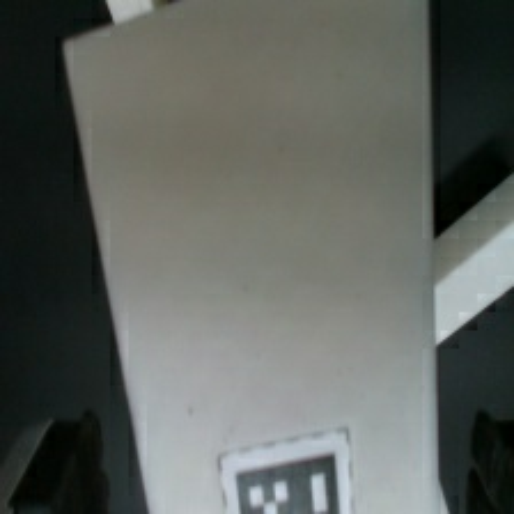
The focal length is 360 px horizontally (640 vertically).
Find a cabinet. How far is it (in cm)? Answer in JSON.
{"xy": [265, 253], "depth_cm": 6.2}
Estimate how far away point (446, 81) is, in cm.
21.1
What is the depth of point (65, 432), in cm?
7.0
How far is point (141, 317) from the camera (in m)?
0.066
